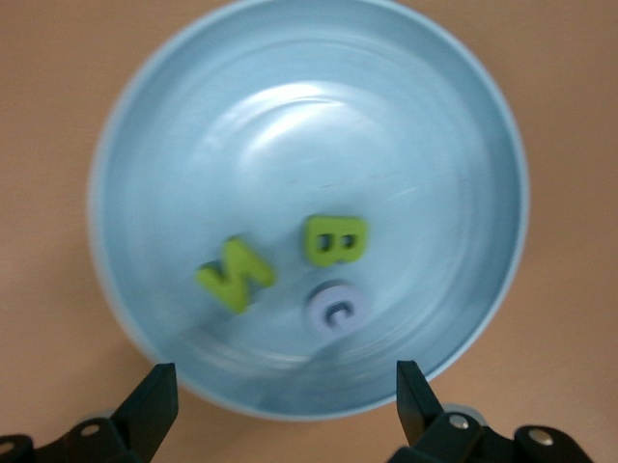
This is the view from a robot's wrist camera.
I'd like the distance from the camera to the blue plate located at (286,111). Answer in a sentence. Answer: The blue plate has a depth from the camera of 17.5 cm.
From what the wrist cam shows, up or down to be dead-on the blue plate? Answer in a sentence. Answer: In the wrist camera image, pointing straight at the blue plate requires the gripper to move up.
